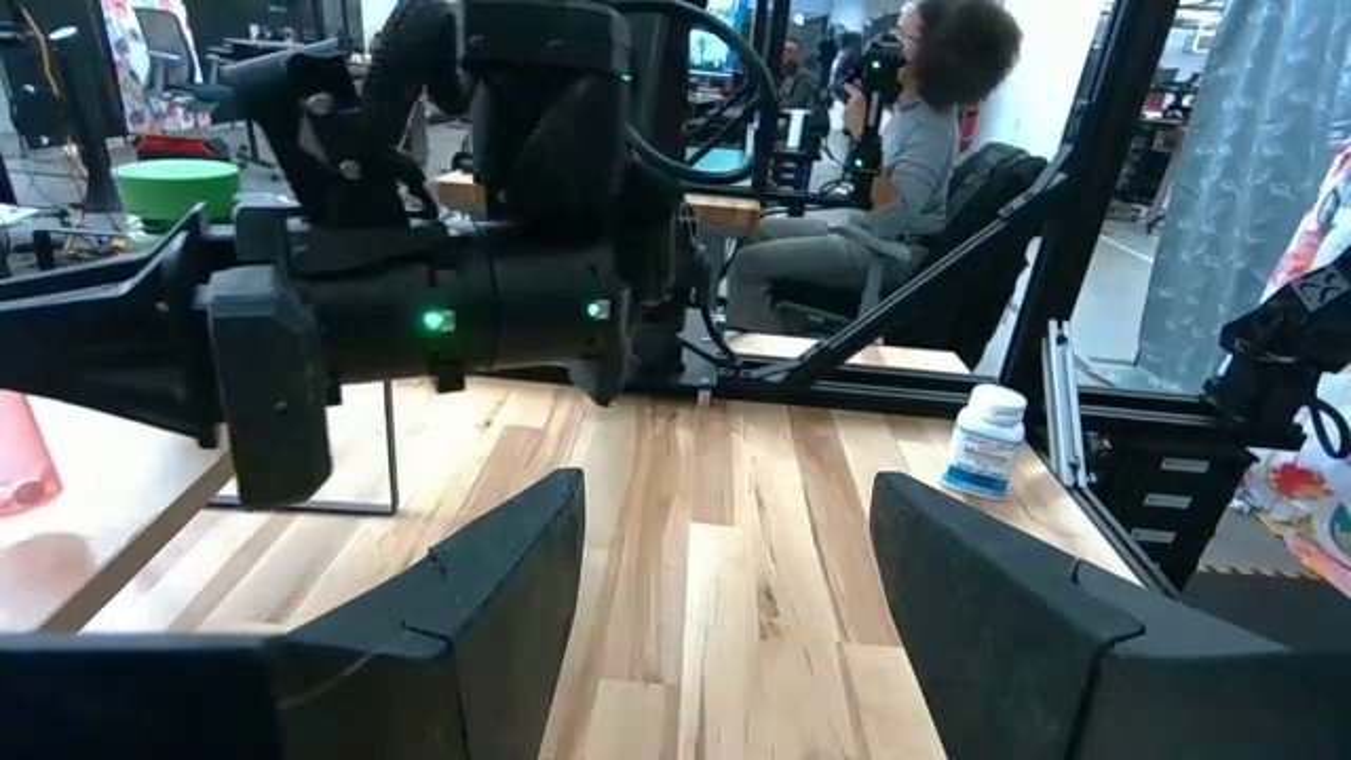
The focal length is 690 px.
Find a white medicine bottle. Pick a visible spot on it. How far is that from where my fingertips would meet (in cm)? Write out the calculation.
Where the fingertips would meet: pixel (743, 504), depth: about 11.0 cm
White medicine bottle: pixel (986, 431), depth: about 55.4 cm
Forward = object depth - fingertip depth = 55.4 - 11.0 = 44.4 cm
Right of the fingertips: about 23.9 cm
Down from the fingertips: about 1.9 cm
Straight-line distance = sqrt(forward^2 + right^2 + down^2) = sqrt(44.4^2 + 23.9^2 + 1.9^2) = 50.5 cm
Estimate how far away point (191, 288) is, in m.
0.20
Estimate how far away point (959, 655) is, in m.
0.08
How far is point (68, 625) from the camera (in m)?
0.20
